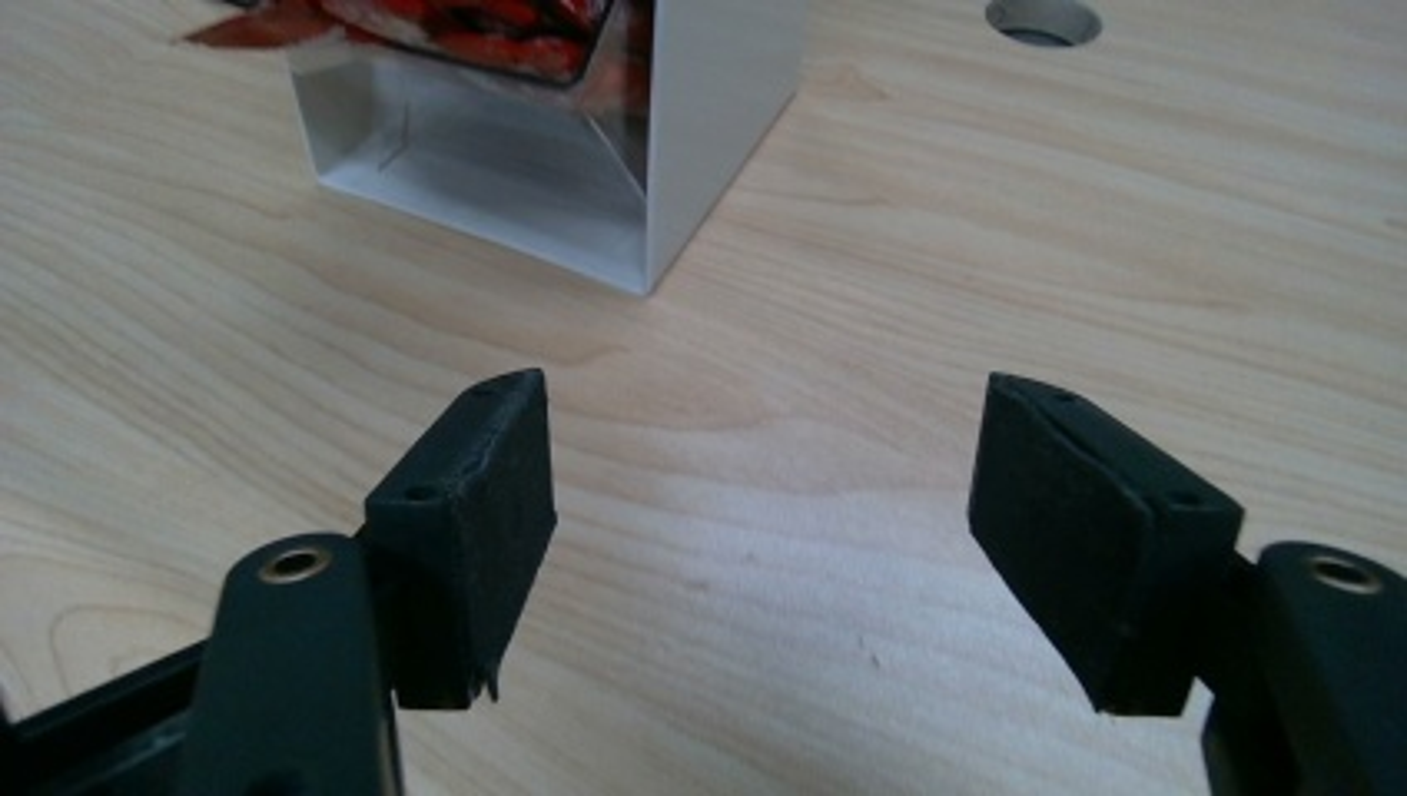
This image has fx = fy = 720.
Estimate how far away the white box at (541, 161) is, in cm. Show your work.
Physical size ≈ 15.3 cm
Opposite edges: (336, 188), (761, 133)
Size in pixels = sqrt((761 - 336)^2 + (188 - 133)^2) = 429 px
Distance from the camera = focal length * physical size / size in pixels = 720 * 15.3 / 429 = 25.7 cm
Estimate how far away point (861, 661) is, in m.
0.159
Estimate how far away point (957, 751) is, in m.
0.148
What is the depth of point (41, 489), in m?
0.189
